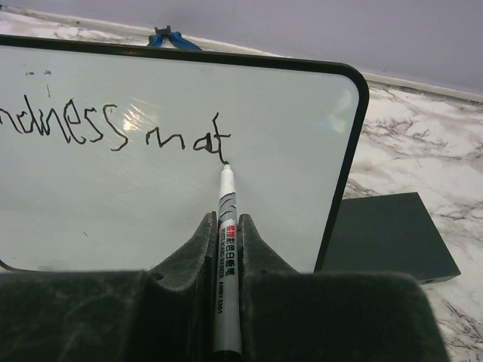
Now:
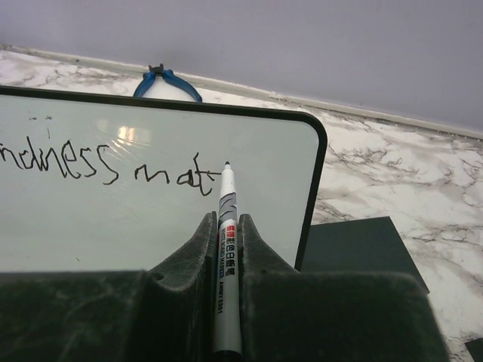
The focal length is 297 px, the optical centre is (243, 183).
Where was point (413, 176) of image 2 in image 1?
[441, 150]
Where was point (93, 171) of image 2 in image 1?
[100, 135]
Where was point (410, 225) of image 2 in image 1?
[438, 202]
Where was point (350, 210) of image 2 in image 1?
[373, 185]
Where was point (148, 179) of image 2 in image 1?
[161, 144]
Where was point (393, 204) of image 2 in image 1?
[420, 179]
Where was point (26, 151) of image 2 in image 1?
[24, 112]
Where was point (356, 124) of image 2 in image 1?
[379, 92]
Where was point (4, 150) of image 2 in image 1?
[1, 111]
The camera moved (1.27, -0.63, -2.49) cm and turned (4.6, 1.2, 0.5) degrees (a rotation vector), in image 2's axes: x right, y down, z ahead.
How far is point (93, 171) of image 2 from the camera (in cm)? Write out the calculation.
Match in image 1: (100, 135)
Lens distortion: small
With the camera's turn undone = (100, 135) rotated by (-4.6, -1.2, -0.5) degrees = (93, 160)
Parallax in y = 160 - 171 = -11 px
Pixels from centre = 160 - 183 = -23 px
Depth = (focal length * move down - pixels from centre * move ahead) / parallax = (297 * (-0.63) - (-23) * (-2.49)) / (-11) = (-187.11 - 57.27) / (-11) = -244.38 / (-11) = 22.2 cm
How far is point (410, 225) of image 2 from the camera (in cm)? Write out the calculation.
Match in image 1: (438, 202)
Lens distortion: small
With the camera's turn undone = (438, 202) rotated by (-4.6, -1.2, -0.5) degrees = (431, 224)
Parallax in x = 431 - 410 = 21 px
Pixels from centre = 431 - 243 = 188 px
Depth = (focal length * move right - pixels from centre * move ahead) / parallax = (297 * 1.27 - 188 * (-2.49)) / 21 = (377.19 - (-468.12)) / 21 = 845.31 / 21 = 40.3 cm
